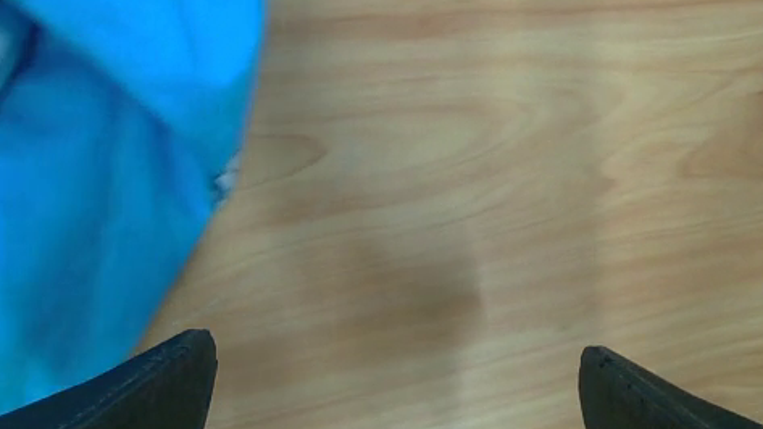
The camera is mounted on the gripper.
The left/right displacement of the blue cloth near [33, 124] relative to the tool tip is 80 mm to the left.
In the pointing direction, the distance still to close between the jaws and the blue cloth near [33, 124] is 30 mm.
